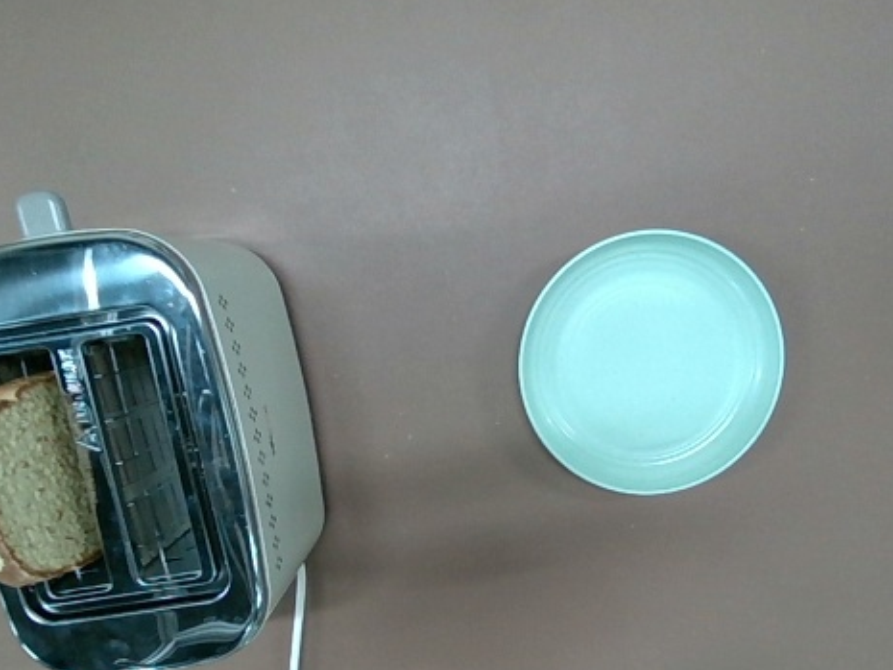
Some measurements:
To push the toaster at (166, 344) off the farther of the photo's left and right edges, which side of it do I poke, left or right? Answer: left
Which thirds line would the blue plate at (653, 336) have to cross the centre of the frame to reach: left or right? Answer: left
